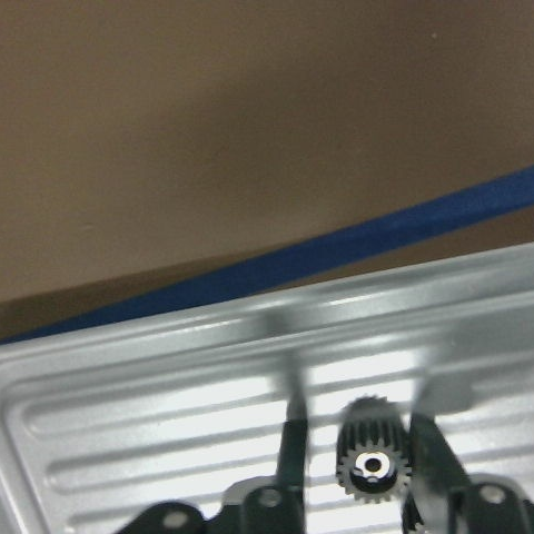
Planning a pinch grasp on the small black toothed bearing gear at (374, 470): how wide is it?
about 2.0 centimeters
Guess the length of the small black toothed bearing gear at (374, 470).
about 2.9 centimeters
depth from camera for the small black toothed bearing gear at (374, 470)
about 14.8 centimeters
